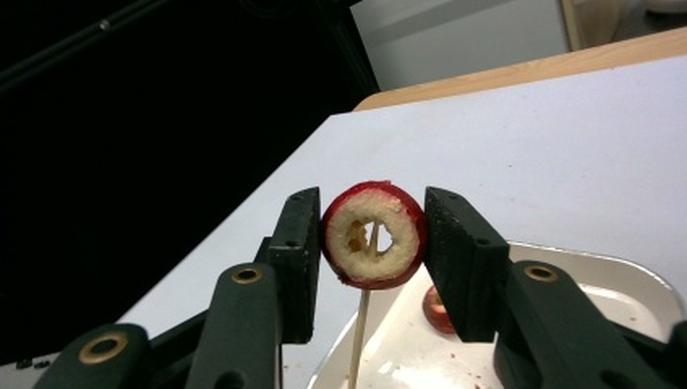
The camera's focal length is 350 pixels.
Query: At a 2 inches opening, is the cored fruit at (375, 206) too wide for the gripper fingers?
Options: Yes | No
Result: No
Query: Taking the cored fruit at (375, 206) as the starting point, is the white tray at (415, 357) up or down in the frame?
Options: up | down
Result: down
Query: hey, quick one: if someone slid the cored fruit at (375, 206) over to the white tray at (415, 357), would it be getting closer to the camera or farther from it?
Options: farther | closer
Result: farther
